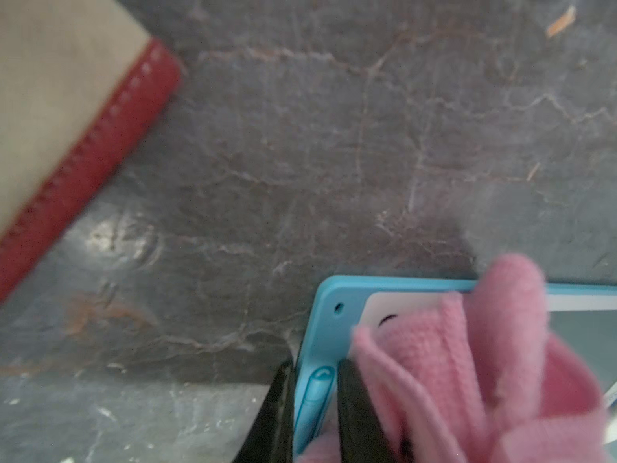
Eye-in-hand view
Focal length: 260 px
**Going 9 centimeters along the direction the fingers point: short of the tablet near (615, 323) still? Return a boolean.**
false

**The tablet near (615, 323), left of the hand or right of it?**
right

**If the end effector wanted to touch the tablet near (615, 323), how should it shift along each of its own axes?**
right by 17.4 centimeters, down by 2.4 centimeters and forward by 4.9 centimeters

